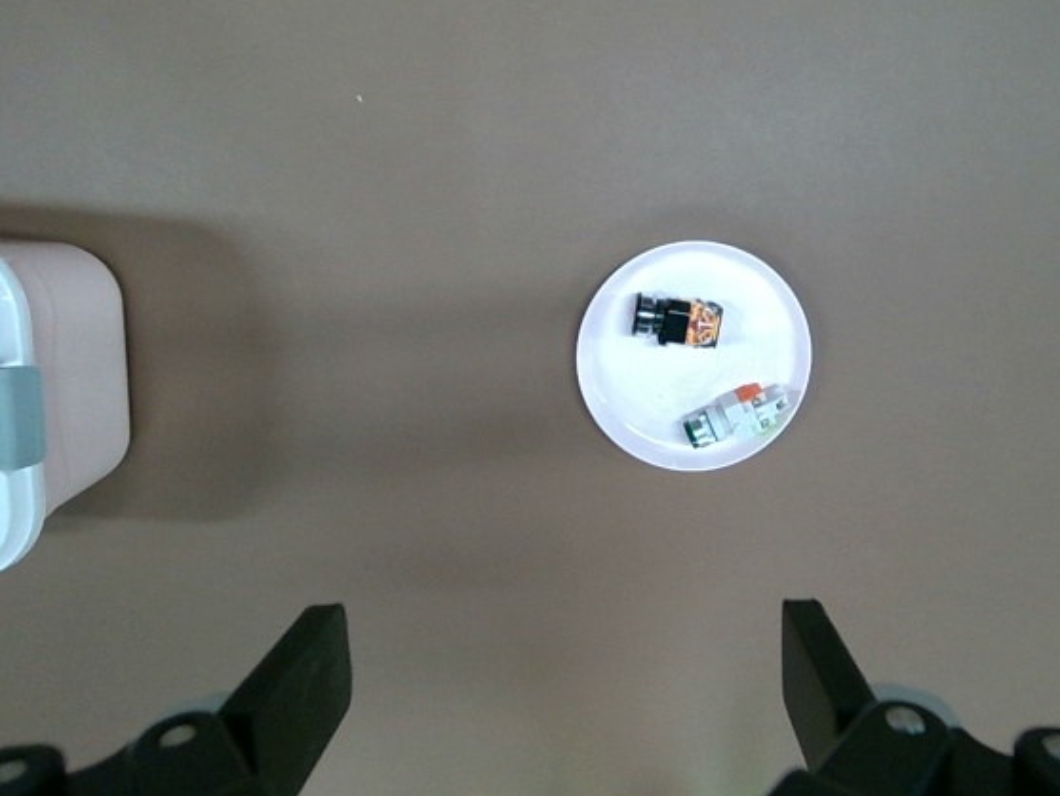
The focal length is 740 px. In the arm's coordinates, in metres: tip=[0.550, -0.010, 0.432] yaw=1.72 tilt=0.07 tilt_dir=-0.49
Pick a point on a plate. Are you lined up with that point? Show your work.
Plate: pixel (640, 383)
Where the gripper would land: (617, 332)
Gap right in the picture ≈ 0.018 m
Gap up in the picture ≈ -0.041 m
Picture right, in the arm's axes = (cos(yaw), sin(yaw)) = (cos(1.72), sin(1.72)) = (-0.149, 0.989)
Picture up, in the arm's axes = (-sin(yaw), cos(yaw)) = (-0.989, -0.149)
Move = gap right × picture right + gap up × picture up = 0.018 × (-0.149, 0.989) + (-0.041) × (-0.989, -0.149) = (0.038, 0.024) m
Target = tip + move = (0.550, -0.010) + (0.038, 0.024) = (0.588, 0.014) m
Distance to move = √(0.038² + 0.024²) = 0.045 m
Lined up (within 0.02 m)? 0.045 ≥ 0.02, so no
